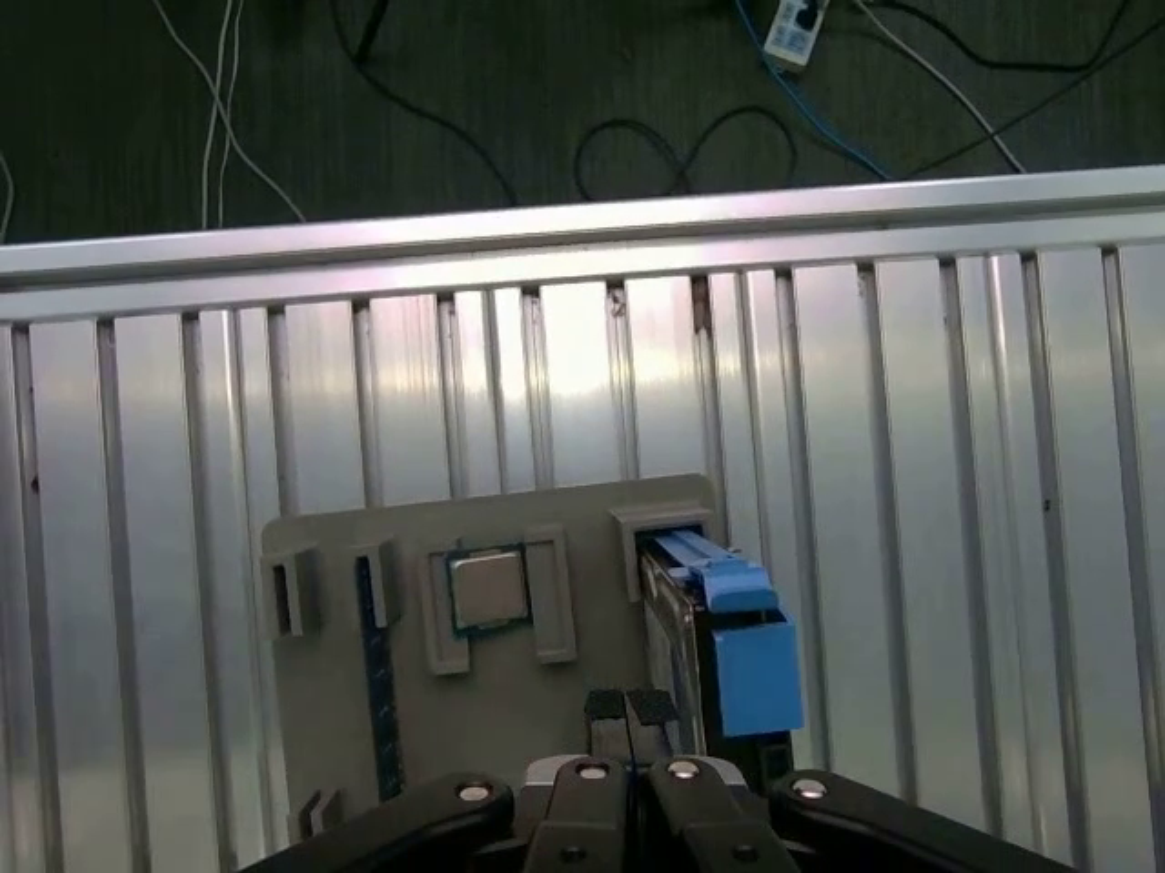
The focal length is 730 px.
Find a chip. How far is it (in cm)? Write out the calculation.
Pixel: (486, 590)
Edges: (484, 552), (493, 628)
Apparent size = √((493 − 484)² + (628 − 552)²) = 77 px
Real size ≈ 3.4 cm
Depth = focal length × real size / apparent size = 730 × 3.4 / 77 = 32.2 cm
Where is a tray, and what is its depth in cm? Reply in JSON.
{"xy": [326, 546], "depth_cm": 32.6}
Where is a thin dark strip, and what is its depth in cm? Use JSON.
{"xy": [377, 673], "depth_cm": 30.8}
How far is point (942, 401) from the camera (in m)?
0.343
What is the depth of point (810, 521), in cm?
34.2
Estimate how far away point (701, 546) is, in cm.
24.2
